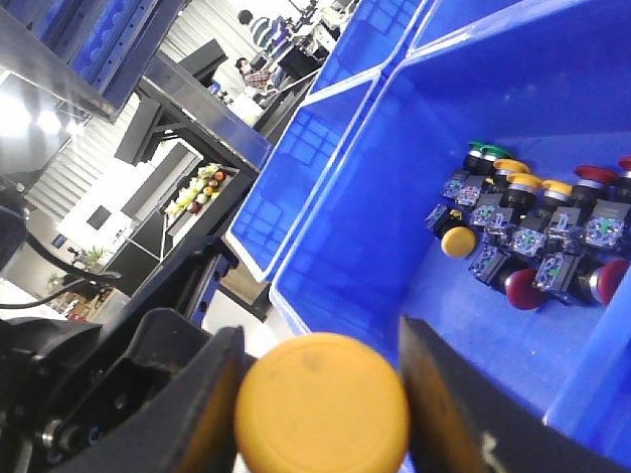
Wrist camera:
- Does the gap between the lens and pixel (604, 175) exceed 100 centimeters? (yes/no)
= No.
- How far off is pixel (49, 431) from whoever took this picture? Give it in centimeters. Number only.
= 15.2
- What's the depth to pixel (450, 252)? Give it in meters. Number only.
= 0.555
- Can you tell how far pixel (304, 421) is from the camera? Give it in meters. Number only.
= 0.104
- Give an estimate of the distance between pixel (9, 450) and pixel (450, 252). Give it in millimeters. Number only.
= 474
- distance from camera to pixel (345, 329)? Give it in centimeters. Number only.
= 58.3
